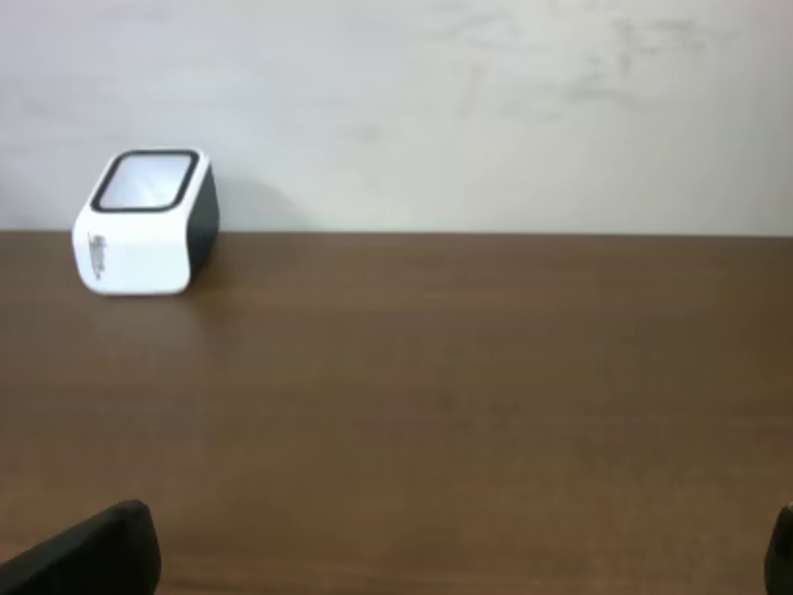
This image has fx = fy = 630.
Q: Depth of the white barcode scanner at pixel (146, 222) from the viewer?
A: 49.0 cm.
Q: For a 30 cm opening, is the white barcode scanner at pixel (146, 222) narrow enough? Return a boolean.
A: True
